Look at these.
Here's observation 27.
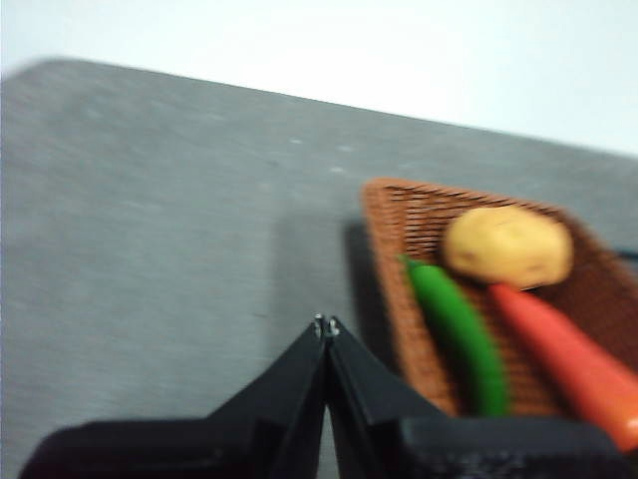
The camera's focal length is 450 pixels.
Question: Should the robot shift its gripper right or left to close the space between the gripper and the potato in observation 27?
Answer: right

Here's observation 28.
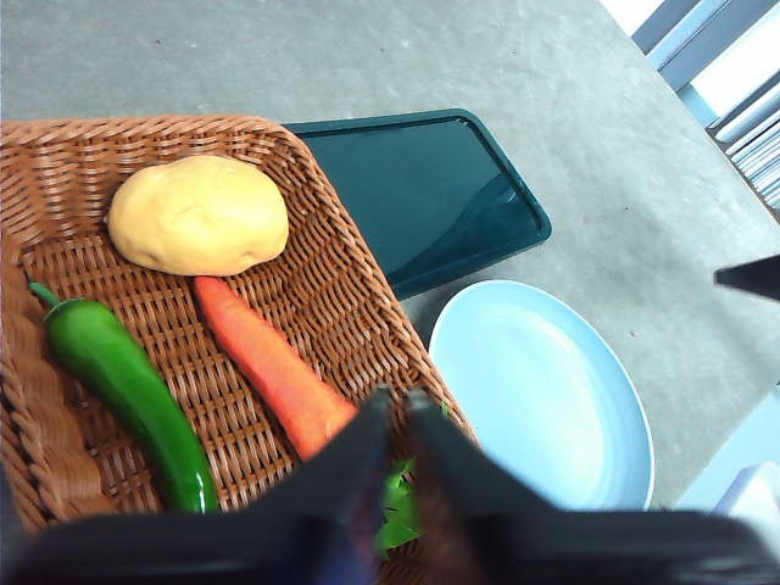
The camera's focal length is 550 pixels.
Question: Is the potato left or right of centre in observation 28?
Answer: left

